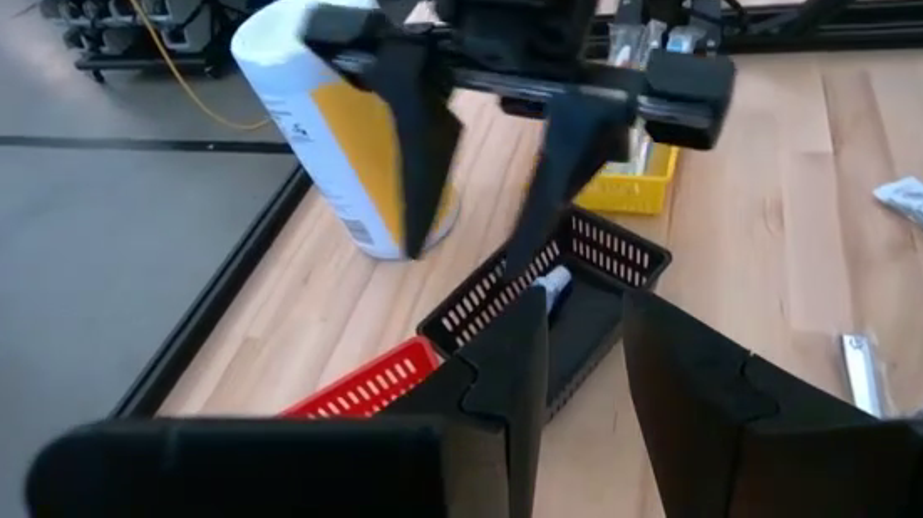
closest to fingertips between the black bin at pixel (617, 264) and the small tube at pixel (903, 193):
the black bin
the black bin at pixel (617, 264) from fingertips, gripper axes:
right by 5.1 cm, down by 12.0 cm, forward by 28.9 cm
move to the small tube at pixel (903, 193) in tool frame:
right by 28.0 cm, down by 7.0 cm, forward by 31.4 cm
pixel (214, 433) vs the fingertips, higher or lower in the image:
lower
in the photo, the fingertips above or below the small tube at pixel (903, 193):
below
